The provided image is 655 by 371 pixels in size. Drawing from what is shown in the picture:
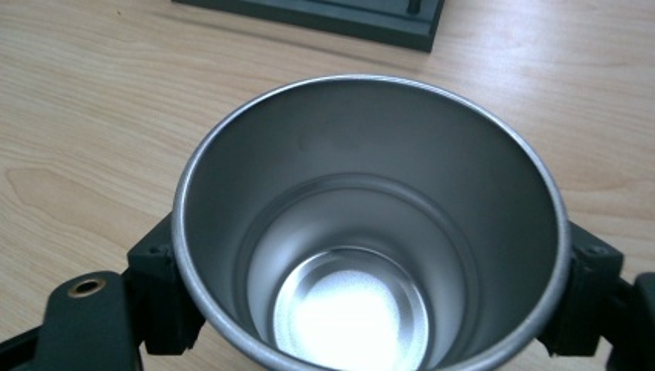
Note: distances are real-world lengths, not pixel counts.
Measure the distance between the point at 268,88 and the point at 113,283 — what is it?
18.6cm

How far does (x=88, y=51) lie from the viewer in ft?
0.86

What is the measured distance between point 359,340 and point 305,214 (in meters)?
0.04

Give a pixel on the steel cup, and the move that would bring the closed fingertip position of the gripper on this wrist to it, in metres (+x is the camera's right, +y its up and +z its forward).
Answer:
(369, 224), offset (0.005, -0.006, -0.002)

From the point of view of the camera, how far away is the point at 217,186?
7.6 cm

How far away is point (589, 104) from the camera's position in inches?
8.05

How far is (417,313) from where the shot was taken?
4.09 inches

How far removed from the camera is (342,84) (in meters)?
0.08

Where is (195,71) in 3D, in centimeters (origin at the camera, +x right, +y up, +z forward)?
(-9.5, 8.2, 24.2)

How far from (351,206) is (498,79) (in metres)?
0.17

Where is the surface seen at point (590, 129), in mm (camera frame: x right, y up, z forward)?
(154, 33, 195)

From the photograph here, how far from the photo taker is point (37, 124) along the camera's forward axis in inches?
8.82

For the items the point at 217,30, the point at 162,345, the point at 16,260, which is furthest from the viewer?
the point at 217,30

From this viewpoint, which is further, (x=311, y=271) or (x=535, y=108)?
(x=535, y=108)

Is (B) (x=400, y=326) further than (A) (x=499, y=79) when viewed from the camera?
No

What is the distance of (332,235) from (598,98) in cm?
20.3

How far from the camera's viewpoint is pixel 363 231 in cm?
11.3

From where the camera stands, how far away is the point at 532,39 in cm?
23.9
